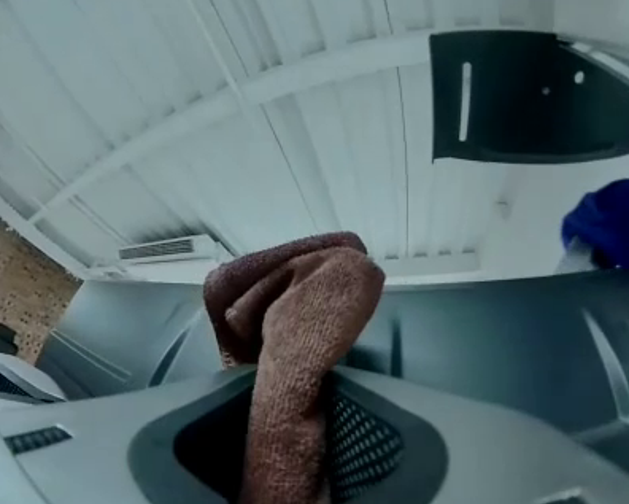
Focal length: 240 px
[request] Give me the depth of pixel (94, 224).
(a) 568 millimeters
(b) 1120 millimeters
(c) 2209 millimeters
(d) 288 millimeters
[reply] c
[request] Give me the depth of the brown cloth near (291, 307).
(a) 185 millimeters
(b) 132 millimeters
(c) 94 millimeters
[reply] c
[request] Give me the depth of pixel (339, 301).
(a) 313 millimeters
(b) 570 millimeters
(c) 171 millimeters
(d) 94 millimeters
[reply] d
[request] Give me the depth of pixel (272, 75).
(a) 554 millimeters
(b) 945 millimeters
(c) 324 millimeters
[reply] b
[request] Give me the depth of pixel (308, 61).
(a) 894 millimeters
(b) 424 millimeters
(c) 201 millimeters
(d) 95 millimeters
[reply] a
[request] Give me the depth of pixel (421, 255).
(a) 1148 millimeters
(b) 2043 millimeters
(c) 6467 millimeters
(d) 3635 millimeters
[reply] b
